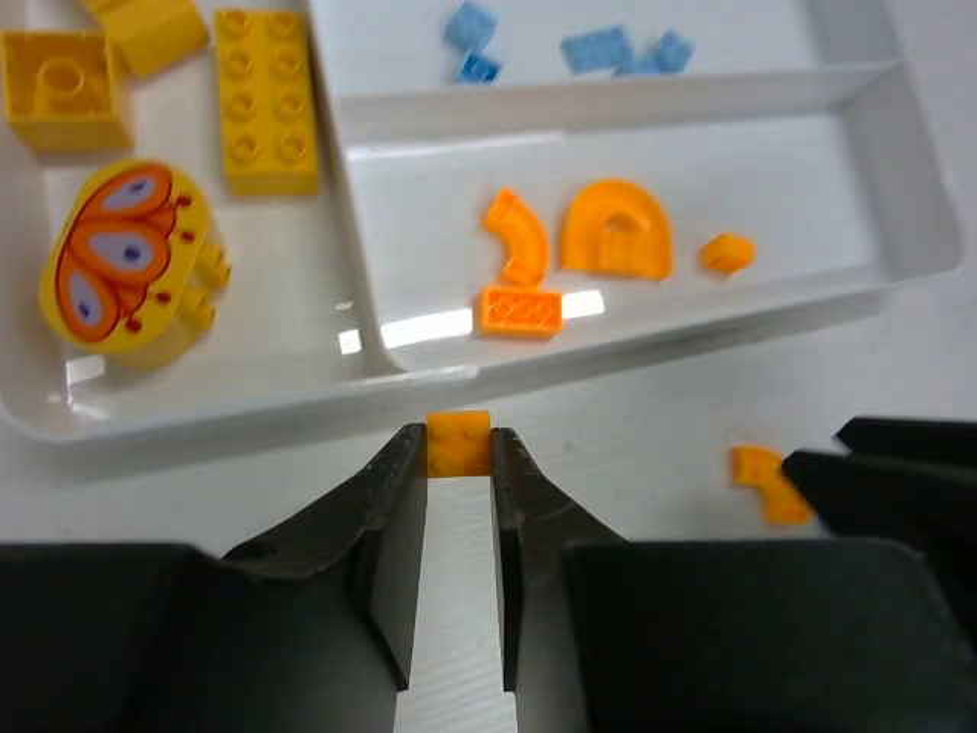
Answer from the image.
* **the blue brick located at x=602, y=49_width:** 1.6 centimetres
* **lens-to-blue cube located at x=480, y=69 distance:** 24.1 centimetres
